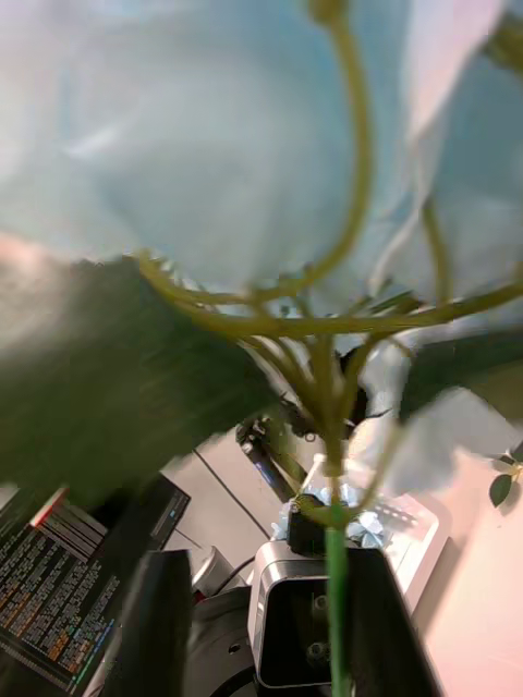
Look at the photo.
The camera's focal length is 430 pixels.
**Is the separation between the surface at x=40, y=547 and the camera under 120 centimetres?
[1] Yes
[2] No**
2

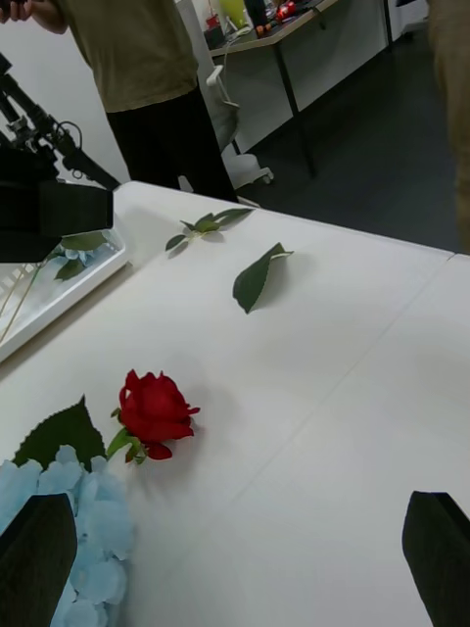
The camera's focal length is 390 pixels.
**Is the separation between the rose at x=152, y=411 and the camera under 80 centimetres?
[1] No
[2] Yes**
2

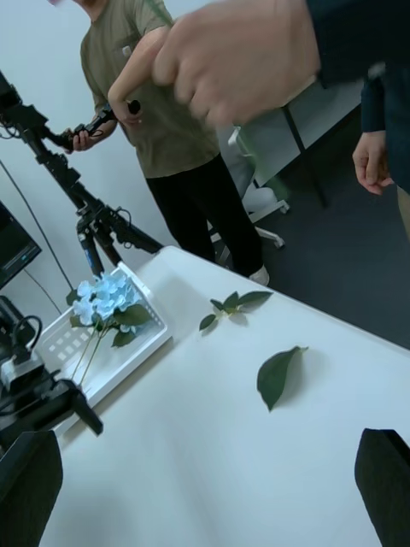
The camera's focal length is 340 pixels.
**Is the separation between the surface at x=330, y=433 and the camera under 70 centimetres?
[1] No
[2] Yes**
2

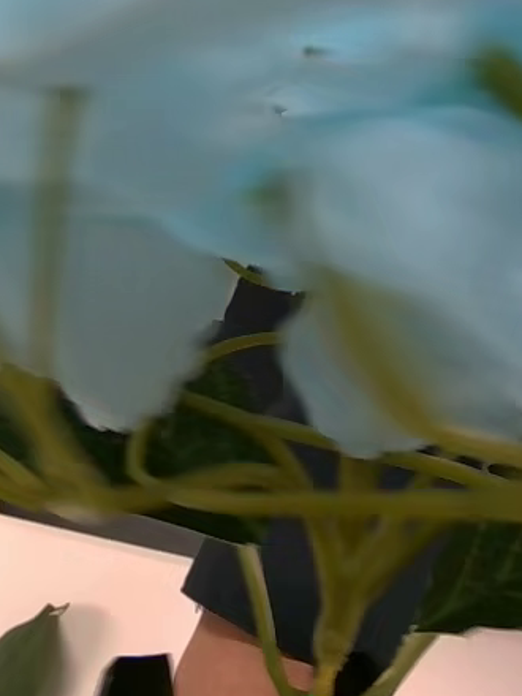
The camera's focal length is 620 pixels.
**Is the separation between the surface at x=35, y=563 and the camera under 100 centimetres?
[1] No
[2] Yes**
2

